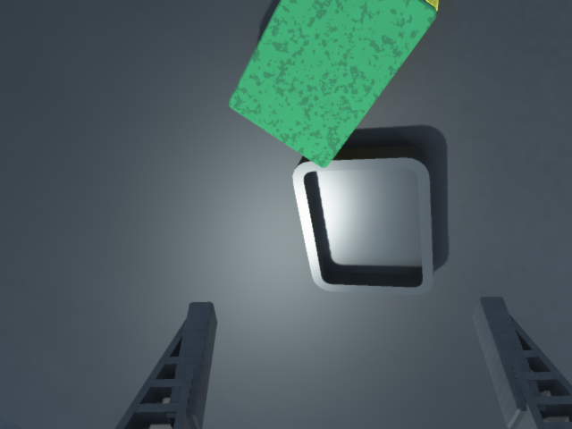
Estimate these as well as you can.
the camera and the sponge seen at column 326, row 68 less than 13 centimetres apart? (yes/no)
no

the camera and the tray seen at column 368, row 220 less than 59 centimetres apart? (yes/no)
yes

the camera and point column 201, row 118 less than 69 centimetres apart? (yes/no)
yes

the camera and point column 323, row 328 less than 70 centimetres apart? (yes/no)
yes

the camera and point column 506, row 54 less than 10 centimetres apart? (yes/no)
no

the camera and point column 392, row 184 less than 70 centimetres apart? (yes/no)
yes

